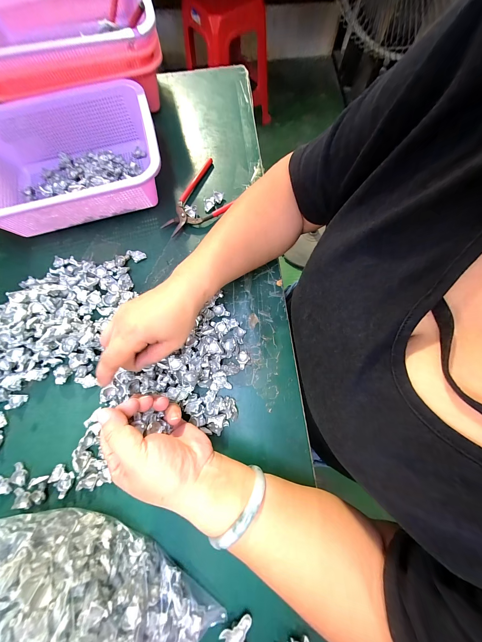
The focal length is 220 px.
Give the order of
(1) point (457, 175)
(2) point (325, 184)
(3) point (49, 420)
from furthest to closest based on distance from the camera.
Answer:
(3) point (49, 420) > (2) point (325, 184) > (1) point (457, 175)

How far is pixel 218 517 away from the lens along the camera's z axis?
0.175 m

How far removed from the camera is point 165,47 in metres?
1.291

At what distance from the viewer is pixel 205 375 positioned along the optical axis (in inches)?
10.69

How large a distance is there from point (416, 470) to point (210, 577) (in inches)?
9.85

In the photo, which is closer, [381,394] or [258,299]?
[381,394]

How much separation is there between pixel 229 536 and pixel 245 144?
1.689 feet

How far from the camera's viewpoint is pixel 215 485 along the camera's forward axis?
7.28 inches

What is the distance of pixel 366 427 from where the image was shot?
16.4 cm

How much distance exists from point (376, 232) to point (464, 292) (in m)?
0.069

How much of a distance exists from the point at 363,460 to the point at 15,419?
39.2 cm

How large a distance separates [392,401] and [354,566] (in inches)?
5.58

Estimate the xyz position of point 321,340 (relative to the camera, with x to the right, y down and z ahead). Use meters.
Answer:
(0.079, 0.019, 0.215)

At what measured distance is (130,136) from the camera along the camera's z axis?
14.14 inches

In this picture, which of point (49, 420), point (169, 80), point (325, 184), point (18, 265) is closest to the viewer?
point (325, 184)

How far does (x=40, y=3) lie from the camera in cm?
33.8

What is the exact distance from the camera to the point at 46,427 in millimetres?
273

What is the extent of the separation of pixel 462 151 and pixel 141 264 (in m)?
0.340

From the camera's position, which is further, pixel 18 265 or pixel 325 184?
pixel 18 265

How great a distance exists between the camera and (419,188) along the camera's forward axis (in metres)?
0.147

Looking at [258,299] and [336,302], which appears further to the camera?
[258,299]

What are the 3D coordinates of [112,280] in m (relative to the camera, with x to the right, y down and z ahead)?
(-0.184, -0.058, 0.312)

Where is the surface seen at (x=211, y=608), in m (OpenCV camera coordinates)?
(-0.030, 0.293, 0.222)
